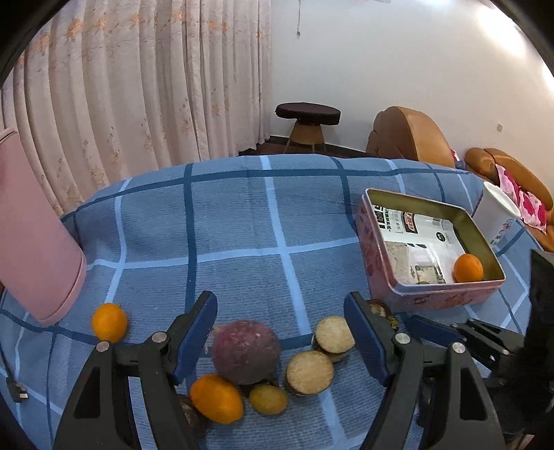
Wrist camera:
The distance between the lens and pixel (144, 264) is 0.219 m.
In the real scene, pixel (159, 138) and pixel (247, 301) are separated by 1.163 m, point to point.
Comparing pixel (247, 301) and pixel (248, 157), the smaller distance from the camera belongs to pixel (247, 301).
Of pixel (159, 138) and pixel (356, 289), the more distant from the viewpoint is pixel (159, 138).
